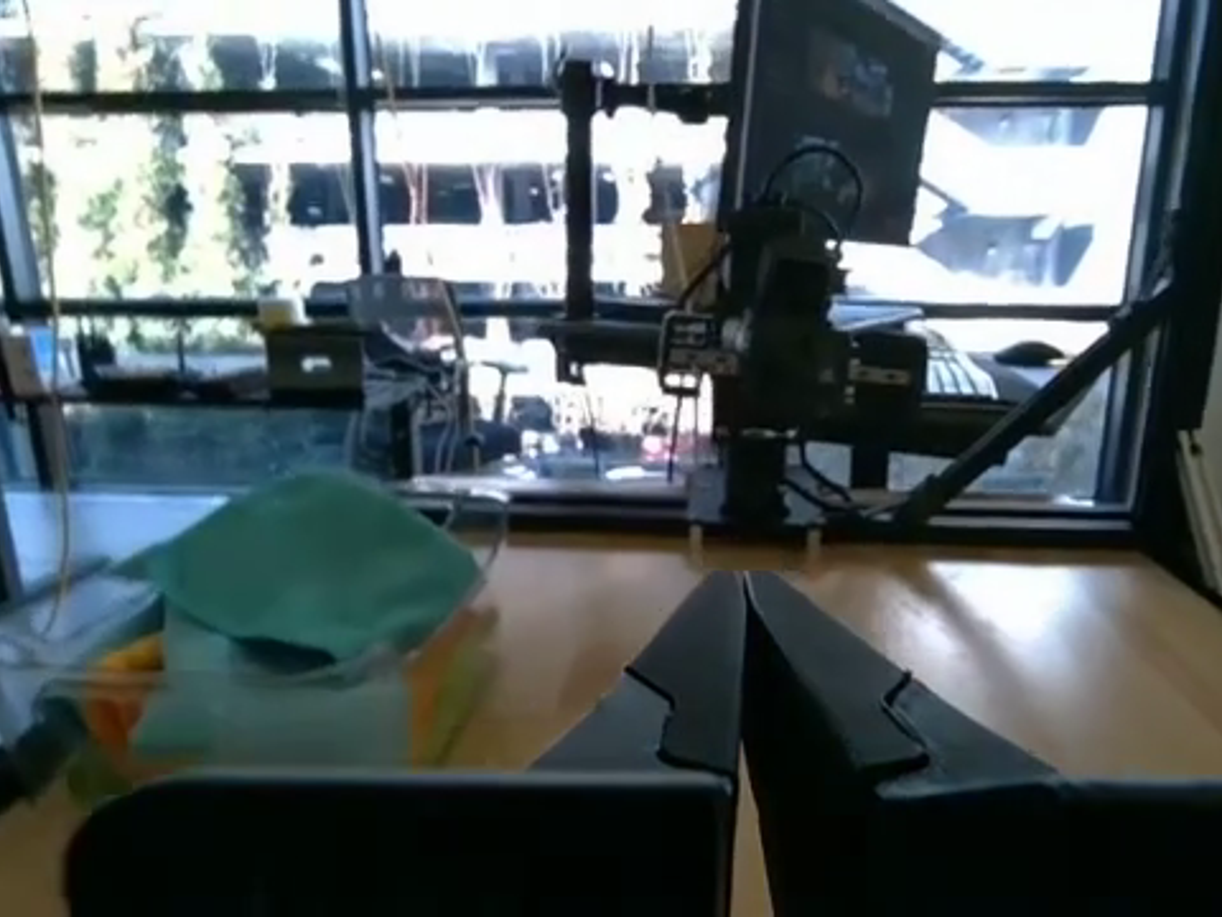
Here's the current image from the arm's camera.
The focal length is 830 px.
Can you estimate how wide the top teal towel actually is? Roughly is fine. approx. 155 mm
